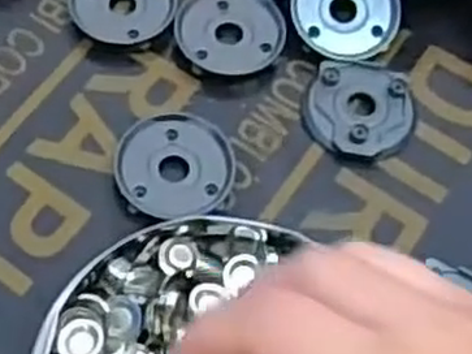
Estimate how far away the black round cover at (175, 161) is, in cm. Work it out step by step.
Edges: (113, 167), (236, 167)
Actual size ≈ 4.5 cm
Size in the image = 236 - 113 = 123 px
Focal length ≈ 890 px
Depth = focal length × actual size / size in the image = 890 × 4.5 / 123 = 32.6 cm
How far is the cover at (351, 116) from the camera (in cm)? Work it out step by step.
Edges: (302, 110), (414, 110)
Actual size ≈ 4.3 cm
Size in the image = 414 - 302 = 112 px
Depth = focal length × actual size / size in the image = 890 × 4.3 / 112 = 34.2 cm
